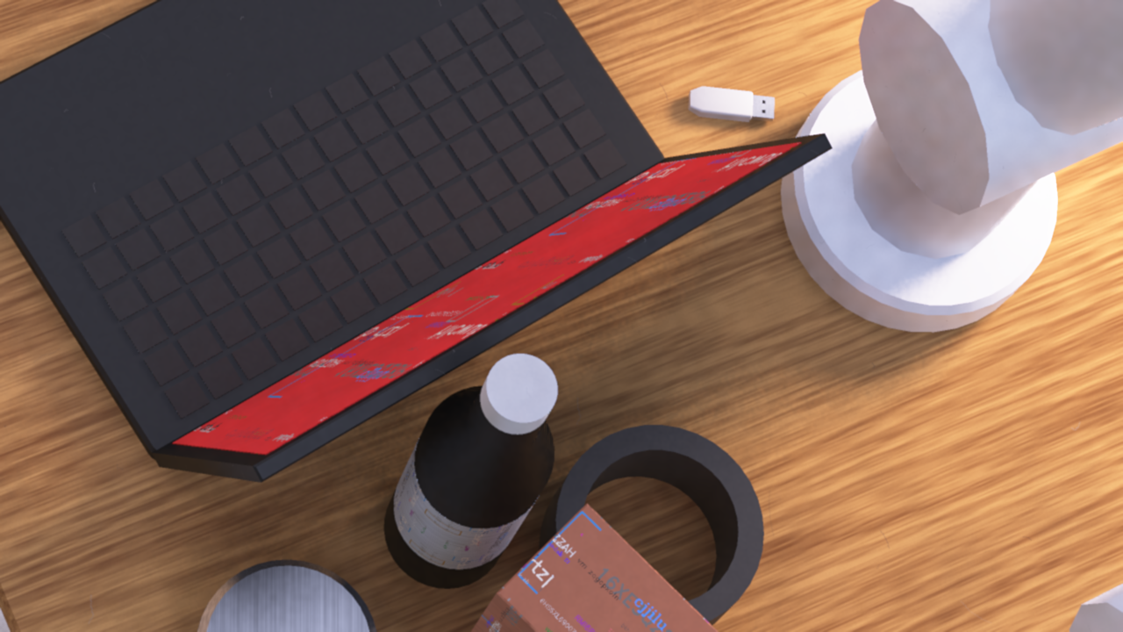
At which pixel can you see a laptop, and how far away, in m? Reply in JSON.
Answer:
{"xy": [330, 204], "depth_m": 1.504}

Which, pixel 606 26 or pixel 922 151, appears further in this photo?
pixel 606 26

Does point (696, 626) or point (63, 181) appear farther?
point (63, 181)

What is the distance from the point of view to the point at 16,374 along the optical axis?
57.52 inches

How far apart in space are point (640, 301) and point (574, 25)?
149 mm

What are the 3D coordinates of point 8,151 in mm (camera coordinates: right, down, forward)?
(-270, -80, 1484)

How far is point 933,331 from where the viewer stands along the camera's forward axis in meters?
1.547

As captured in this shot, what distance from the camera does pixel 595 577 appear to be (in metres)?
1.268

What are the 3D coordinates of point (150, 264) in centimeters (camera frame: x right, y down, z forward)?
(-20.0, -2.5, 147.8)

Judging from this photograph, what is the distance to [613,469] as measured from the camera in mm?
1469

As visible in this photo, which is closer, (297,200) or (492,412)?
(492,412)

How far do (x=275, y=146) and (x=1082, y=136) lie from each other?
0.404 meters

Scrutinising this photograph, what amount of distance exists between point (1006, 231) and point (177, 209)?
417 millimetres

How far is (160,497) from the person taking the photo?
145.4 cm

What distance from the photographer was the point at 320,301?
58.55 inches

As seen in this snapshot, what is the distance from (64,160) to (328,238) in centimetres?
13.5

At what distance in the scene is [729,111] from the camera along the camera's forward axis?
5.129 feet

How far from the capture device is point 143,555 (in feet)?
4.737
